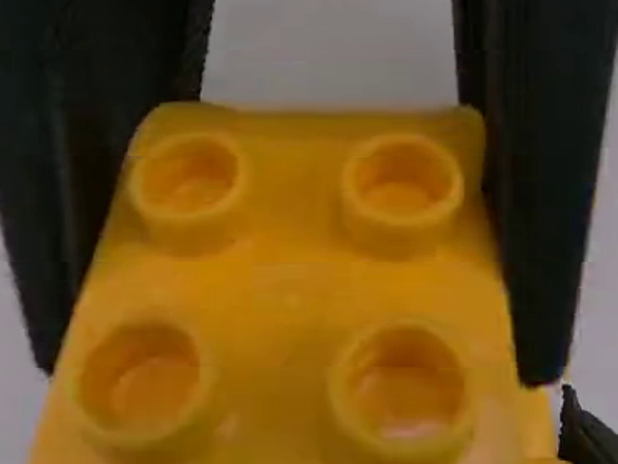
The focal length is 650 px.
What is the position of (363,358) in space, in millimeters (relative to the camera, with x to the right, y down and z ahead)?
(4, 9, 49)

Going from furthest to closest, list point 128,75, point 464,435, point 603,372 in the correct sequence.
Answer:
point 603,372 > point 128,75 > point 464,435

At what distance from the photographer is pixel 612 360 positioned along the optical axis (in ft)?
0.357

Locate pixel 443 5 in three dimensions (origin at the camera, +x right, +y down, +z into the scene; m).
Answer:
(0.035, -0.059, 0.164)

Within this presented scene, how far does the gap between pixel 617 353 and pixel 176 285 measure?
8.7 cm

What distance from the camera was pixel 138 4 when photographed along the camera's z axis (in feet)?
0.228

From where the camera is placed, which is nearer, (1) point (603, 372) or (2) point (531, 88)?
(2) point (531, 88)

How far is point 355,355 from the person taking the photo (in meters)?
0.048

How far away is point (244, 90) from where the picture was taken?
0.496 ft

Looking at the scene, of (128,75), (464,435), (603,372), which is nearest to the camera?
(464,435)

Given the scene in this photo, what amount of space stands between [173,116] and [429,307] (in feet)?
0.106

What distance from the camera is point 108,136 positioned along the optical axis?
62 millimetres

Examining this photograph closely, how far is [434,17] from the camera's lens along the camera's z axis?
162 millimetres

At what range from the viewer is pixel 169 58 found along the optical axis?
3.07 inches

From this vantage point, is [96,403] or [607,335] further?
[607,335]

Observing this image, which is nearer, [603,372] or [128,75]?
[128,75]

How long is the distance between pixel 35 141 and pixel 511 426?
1.75 inches

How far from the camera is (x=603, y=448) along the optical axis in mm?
72

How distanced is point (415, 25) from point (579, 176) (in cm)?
12.0

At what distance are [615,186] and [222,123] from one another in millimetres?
97

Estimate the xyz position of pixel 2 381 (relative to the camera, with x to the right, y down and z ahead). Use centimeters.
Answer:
(-5.3, 2.6, 11.5)

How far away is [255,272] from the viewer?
0.055m

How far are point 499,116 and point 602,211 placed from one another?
8.6 cm
